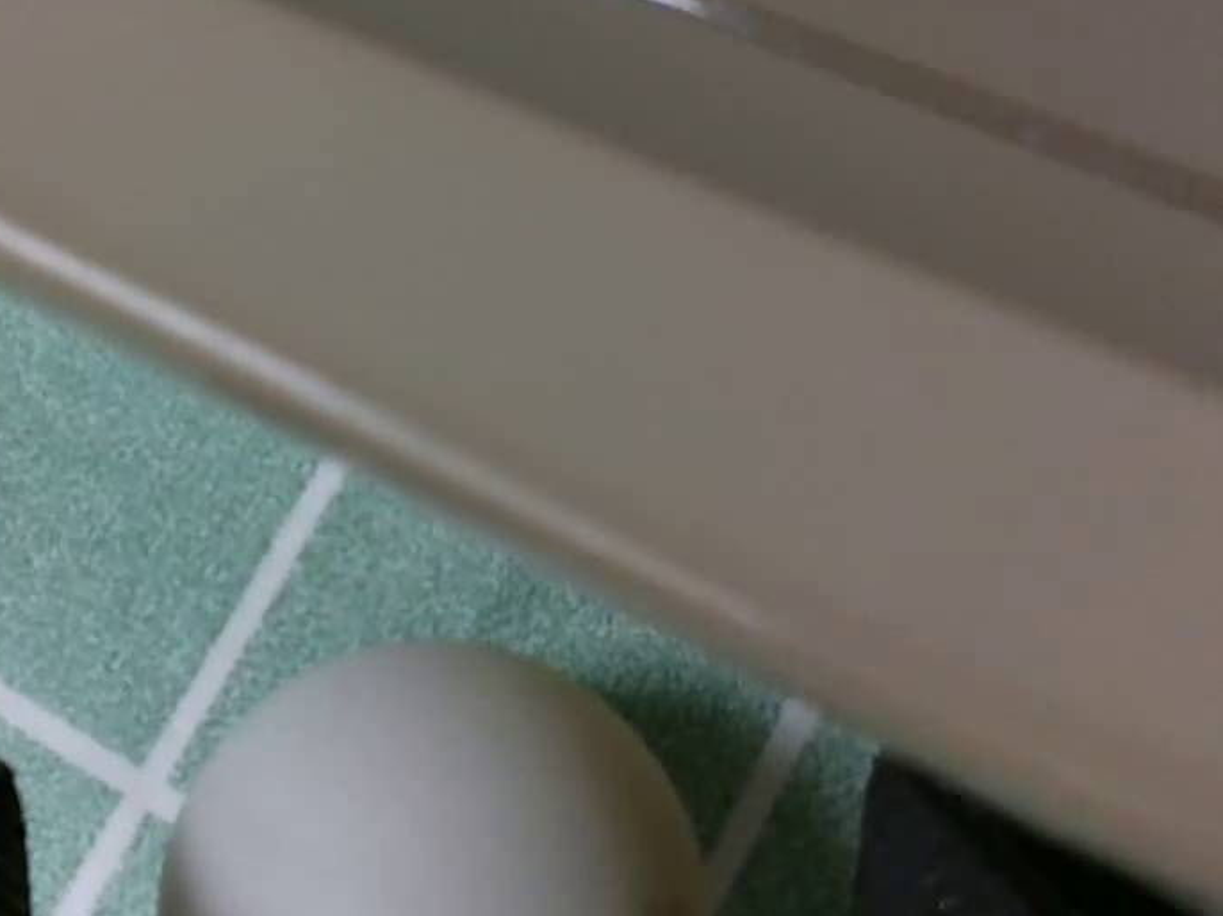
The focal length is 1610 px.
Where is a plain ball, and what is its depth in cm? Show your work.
Pixel: (439, 911)
Opposite edges: (168, 854), (699, 854)
Size in pixels = 699 - 168 = 531 px
Actual size ≈ 3.7 cm
Distance = focal length × actual size / size in pixels = 1610 × 3.7 / 531 = 11.2 cm
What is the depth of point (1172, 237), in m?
0.139
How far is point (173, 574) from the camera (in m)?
0.152
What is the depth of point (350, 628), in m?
0.147
